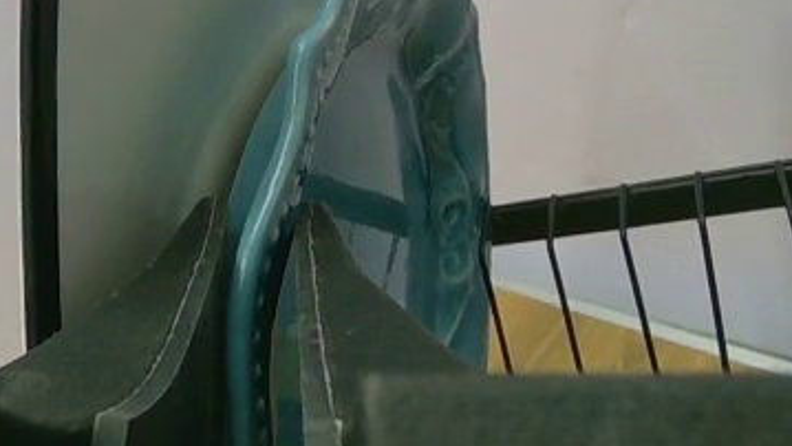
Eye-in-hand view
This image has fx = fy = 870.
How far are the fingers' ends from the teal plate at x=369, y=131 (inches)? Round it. 2 inches
